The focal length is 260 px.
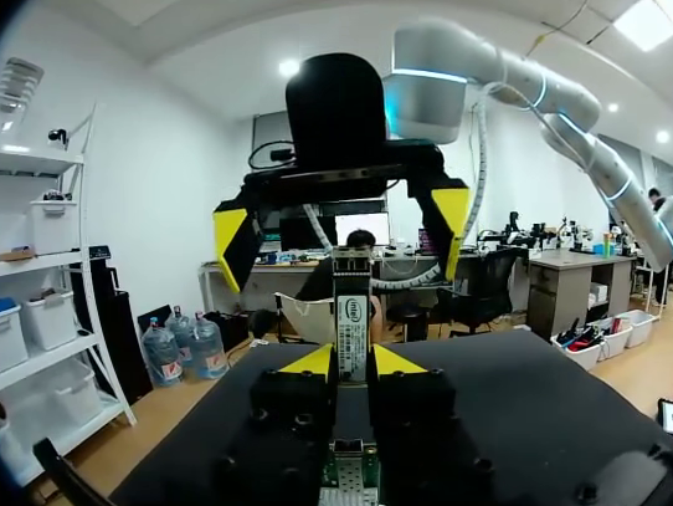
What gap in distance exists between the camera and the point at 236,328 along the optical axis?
91.58 inches

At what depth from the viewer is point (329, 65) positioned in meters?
0.143

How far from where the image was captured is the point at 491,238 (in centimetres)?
213.8

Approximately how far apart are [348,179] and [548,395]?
0.430 m

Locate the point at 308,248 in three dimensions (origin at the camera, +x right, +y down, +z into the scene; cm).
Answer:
(-31.1, -5.5, 289.5)

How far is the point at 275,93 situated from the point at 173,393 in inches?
116.85

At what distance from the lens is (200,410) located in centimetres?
31.9

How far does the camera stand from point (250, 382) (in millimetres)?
422

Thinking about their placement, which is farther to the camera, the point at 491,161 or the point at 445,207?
the point at 491,161

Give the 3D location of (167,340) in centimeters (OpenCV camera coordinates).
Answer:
(-119.6, 61.0, 148.2)

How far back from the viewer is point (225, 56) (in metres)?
1.577

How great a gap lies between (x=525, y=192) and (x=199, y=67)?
3672 mm

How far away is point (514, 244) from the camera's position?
5.641 feet

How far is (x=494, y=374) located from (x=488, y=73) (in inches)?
18.67

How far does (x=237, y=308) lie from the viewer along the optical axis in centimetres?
318.1

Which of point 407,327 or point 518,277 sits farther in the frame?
point 518,277

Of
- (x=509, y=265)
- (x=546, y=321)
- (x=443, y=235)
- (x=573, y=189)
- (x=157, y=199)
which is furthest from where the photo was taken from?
(x=573, y=189)

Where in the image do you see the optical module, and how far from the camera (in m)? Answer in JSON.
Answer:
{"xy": [350, 318], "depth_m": 0.101}
